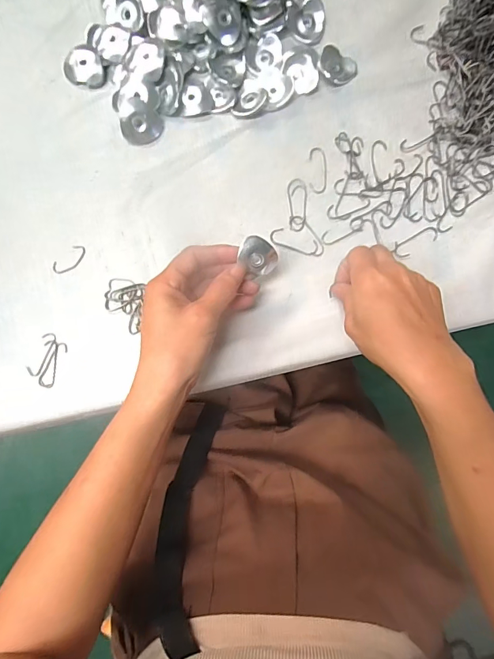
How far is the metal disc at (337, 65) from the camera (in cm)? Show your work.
Edge pixels: (322, 50), (356, 75)
Real span ≈ 3.9 cm
Span in pixels = √((356 - 322)² + (75 - 50)²) = 42 px
Focal length ≈ 390 px
Distance = focal length · real span / span in pixels = 390 · 3.9 / 42 = 36.2 cm
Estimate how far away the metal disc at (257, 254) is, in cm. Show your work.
Edge pixels: (242, 241), (272, 270)
Real span ≈ 3.3 cm
Span in pixels = √((272 - 242)² + (270 - 241)²) = 42 px
Distance = focal length · real span / span in pixels = 390 · 3.3 / 42 = 30.6 cm
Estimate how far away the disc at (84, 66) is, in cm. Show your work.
Edge pixels: (85, 44), (85, 87)
Real span ≈ 3.9 cm
Span in pixels = 87 - 44 = 43 px
Distance = focal length · real span / span in pixels = 390 · 3.9 / 43 = 35.4 cm
